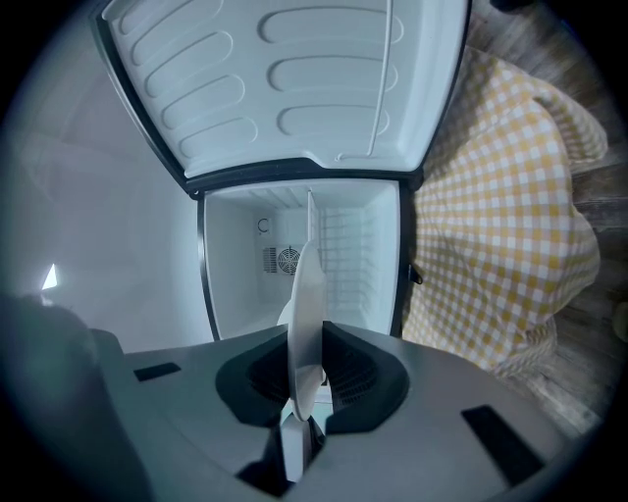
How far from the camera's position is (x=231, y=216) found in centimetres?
36.4

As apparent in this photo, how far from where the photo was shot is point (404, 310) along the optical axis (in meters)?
0.29

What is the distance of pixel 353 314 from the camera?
0.46m

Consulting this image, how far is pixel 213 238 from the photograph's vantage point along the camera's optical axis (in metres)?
0.31

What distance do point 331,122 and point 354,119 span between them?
31 mm

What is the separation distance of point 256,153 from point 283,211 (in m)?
0.28

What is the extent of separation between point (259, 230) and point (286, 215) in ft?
0.35

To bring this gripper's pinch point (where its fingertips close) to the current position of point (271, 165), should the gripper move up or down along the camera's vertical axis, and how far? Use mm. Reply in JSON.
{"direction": "up", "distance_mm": 185}

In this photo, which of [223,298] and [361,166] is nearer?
[361,166]

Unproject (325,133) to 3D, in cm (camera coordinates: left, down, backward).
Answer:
(-1.5, -16.0, -17.0)

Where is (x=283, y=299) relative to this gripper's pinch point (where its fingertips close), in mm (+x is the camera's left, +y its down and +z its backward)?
(104, 117, -401)

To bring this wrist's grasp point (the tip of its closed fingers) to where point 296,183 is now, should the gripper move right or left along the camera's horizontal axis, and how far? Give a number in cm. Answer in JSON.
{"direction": "left", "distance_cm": 2.6}

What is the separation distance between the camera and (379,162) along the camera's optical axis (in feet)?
0.51

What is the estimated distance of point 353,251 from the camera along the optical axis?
0.47m

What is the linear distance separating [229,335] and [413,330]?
447 mm

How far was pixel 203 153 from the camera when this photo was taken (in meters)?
0.18

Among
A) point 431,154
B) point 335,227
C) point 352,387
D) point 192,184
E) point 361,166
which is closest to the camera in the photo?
point 352,387

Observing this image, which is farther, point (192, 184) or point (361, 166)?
point (192, 184)

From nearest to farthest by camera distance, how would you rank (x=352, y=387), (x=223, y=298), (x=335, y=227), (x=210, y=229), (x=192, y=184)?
(x=352, y=387), (x=192, y=184), (x=210, y=229), (x=223, y=298), (x=335, y=227)

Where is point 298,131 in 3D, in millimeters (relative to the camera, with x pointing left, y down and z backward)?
(21, -163, -169)

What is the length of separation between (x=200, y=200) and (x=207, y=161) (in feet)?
0.41

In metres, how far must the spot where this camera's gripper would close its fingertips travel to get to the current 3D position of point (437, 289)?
0.23

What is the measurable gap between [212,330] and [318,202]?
44.6 centimetres

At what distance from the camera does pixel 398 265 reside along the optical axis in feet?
0.87

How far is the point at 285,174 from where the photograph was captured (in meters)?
0.22

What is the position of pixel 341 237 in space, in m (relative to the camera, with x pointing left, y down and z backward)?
(-0.089, -0.045, -0.470)
